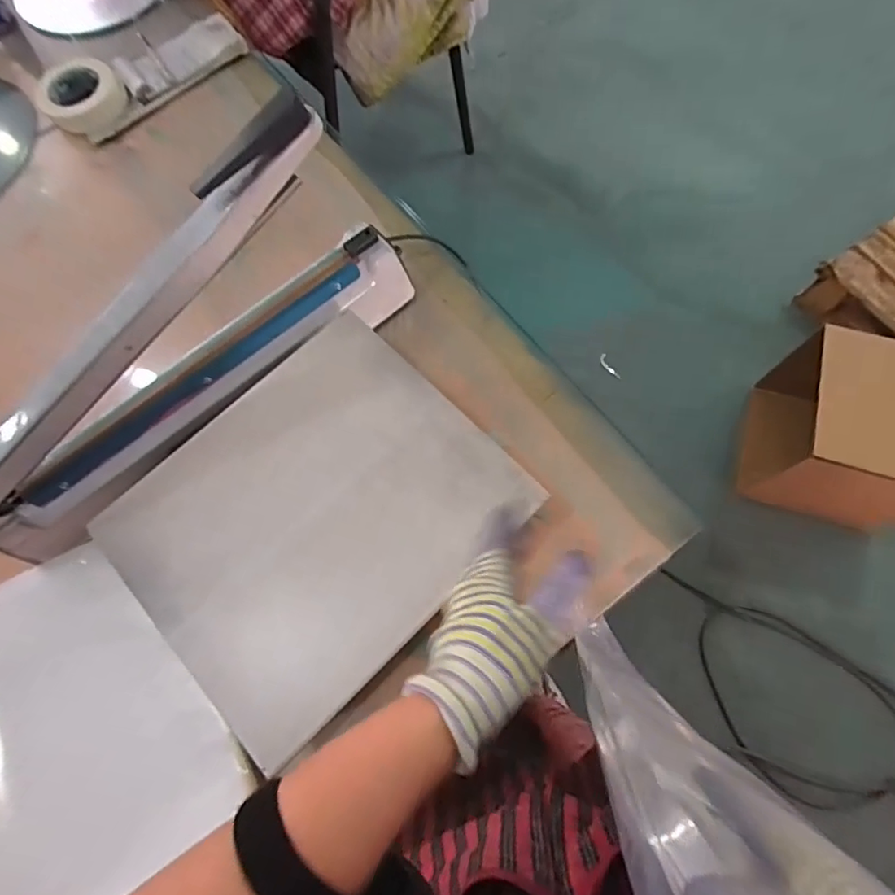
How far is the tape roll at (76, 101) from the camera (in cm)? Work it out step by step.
Endpoints: (35, 96), (128, 96)
Real span ≈ 14.1 cm
Span in the image = 128 - 35 = 93 px
Focal length ≈ 540 px
Distance from the camera = focal length × real span / span in the image = 540 × 14.1 / 93 = 81.9 cm
